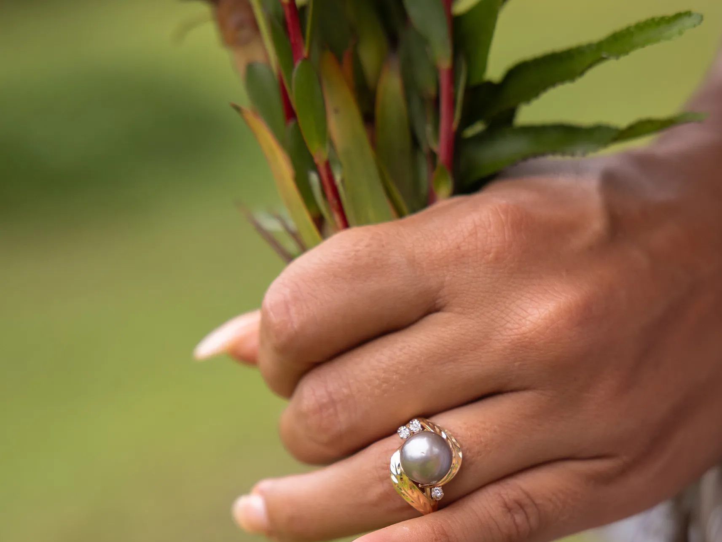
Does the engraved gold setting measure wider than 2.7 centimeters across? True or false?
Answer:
False.
